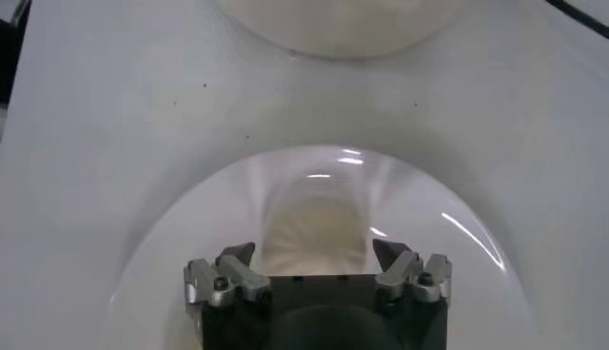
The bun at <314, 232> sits 243 millimeters from the camera.
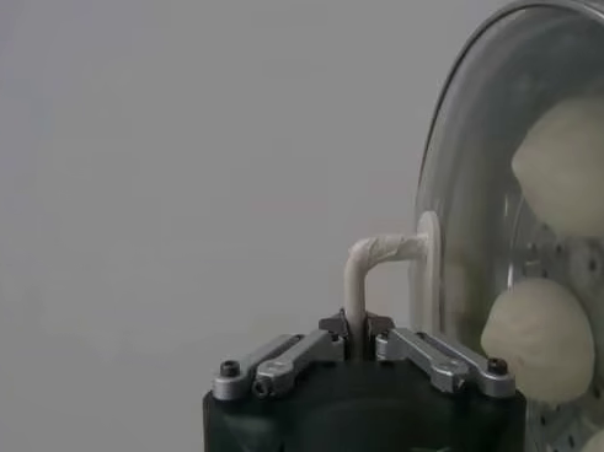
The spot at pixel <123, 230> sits 509 millimeters from the camera.
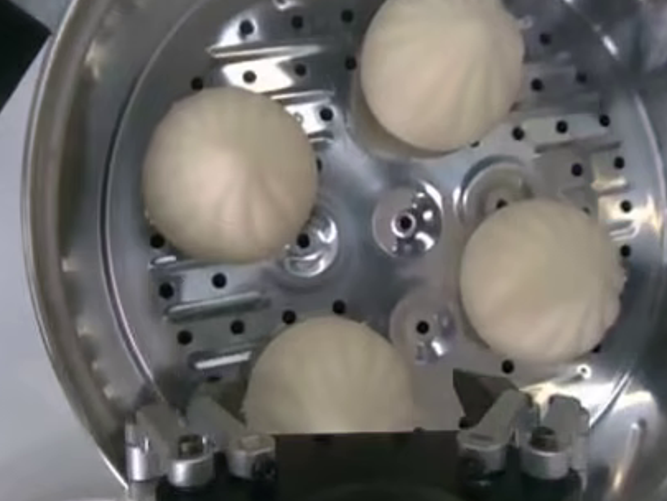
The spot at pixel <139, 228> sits 246 millimeters from the camera.
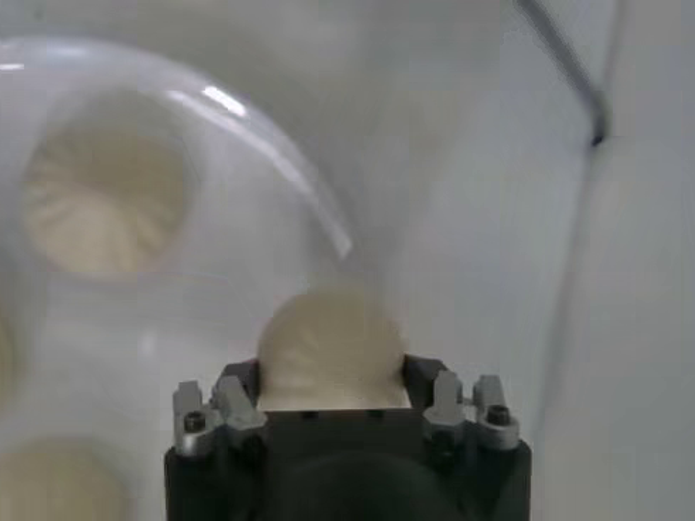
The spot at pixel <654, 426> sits 293 millimeters from the camera.
